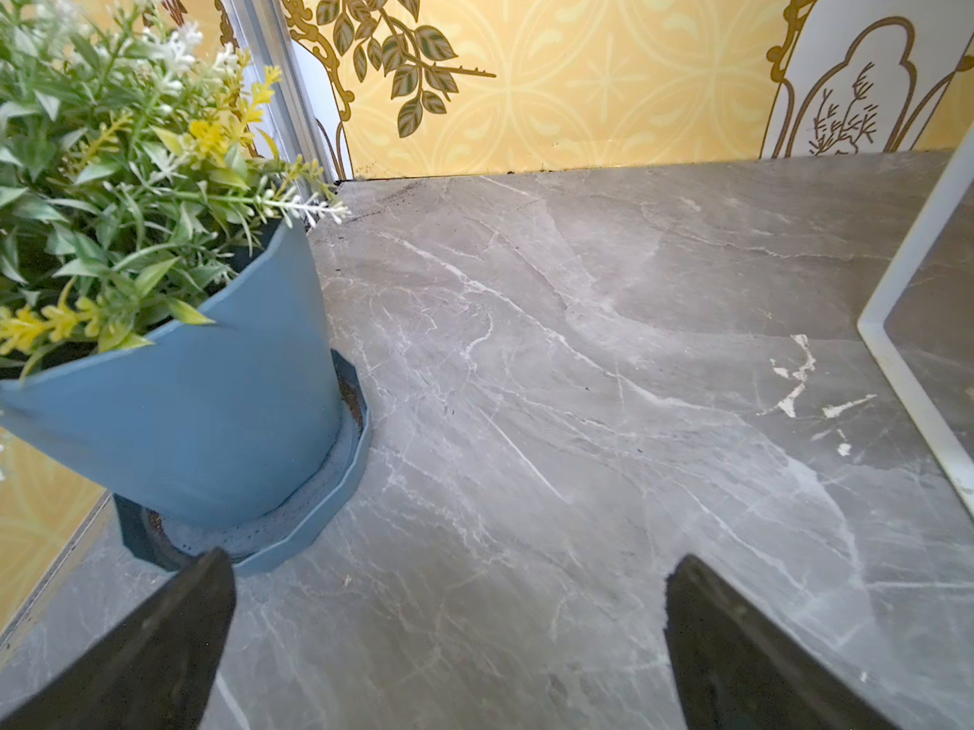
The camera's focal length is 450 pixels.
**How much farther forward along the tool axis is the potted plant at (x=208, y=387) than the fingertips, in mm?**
about 68 millimeters

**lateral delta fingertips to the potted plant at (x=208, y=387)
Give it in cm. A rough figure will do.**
left: 8 centimeters

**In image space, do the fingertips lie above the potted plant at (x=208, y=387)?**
no

